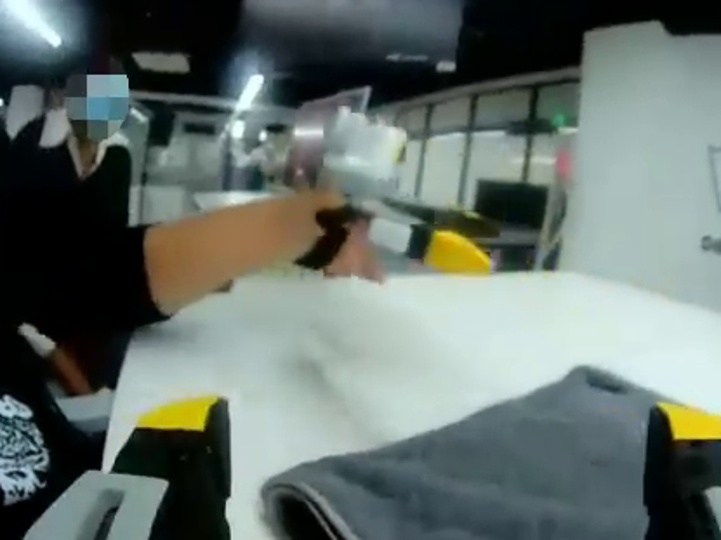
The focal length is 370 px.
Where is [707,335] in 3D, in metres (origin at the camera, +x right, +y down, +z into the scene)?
(0.670, 0.154, 0.478)

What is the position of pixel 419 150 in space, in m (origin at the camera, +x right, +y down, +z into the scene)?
(0.852, -1.788, 5.251)

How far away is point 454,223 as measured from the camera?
313 millimetres

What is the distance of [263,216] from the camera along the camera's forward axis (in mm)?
334

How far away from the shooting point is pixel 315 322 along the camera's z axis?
0.506 metres

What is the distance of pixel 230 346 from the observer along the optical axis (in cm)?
39.9

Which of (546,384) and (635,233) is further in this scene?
(635,233)

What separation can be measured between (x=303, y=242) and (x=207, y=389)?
0.165 meters

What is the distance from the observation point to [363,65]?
652mm

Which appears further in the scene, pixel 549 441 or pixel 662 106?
pixel 662 106

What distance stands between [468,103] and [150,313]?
4875mm

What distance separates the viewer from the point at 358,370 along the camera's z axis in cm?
38.2

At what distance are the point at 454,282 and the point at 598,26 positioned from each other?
296.8 centimetres

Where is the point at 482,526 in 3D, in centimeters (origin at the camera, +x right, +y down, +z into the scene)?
(5.7, 14.1, 15.6)

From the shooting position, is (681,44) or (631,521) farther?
(681,44)

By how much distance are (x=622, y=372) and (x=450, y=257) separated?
328 millimetres

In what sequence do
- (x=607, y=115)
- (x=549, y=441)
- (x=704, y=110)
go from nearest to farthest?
(x=549, y=441)
(x=704, y=110)
(x=607, y=115)

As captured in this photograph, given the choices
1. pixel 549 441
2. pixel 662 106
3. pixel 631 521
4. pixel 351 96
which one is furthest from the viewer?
pixel 662 106

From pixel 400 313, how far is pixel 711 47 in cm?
299.8

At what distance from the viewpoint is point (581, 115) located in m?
2.355

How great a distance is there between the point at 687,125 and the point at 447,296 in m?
2.522

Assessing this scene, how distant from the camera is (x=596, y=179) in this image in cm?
232.1

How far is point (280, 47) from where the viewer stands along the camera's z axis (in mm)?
716
